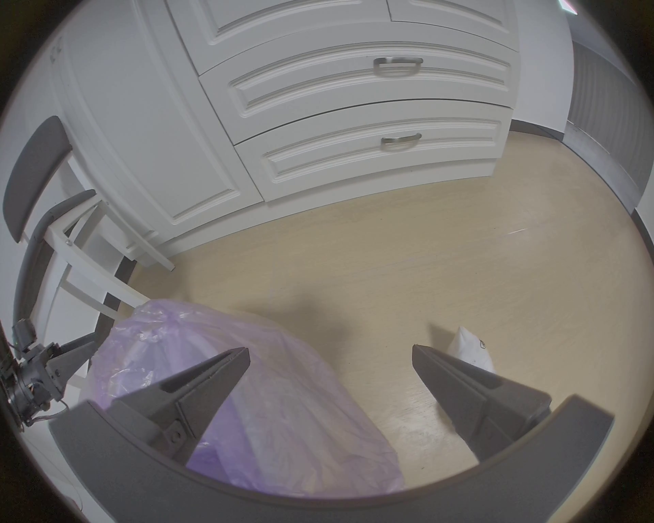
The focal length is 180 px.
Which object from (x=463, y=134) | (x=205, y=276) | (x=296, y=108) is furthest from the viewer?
(x=205, y=276)

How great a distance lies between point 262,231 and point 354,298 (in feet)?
1.22

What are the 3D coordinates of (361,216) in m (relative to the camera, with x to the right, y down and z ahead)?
(0.098, -0.129, 0.479)

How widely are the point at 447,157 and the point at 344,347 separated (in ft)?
1.85

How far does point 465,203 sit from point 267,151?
55.8 centimetres

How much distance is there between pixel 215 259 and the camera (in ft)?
1.74

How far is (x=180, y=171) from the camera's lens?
0.35 metres

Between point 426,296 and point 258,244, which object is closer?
point 426,296

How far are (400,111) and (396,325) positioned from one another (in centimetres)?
46.3

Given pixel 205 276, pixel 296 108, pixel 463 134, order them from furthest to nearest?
pixel 205 276
pixel 463 134
pixel 296 108

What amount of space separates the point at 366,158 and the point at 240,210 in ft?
1.31

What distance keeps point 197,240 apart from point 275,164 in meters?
0.44

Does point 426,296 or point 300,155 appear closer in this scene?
point 426,296

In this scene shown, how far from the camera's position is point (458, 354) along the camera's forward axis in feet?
0.64

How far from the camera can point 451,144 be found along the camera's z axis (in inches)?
14.61

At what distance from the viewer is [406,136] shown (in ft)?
1.18

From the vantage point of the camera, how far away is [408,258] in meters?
0.37

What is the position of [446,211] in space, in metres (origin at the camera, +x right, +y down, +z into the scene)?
(0.329, -0.138, 0.418)

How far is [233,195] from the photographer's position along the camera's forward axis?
1.487 feet

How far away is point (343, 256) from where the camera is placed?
417mm

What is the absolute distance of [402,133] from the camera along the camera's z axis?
355mm

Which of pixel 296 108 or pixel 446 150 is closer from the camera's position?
pixel 296 108

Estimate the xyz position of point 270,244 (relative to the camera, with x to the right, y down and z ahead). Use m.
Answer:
(-0.165, -0.051, 0.501)
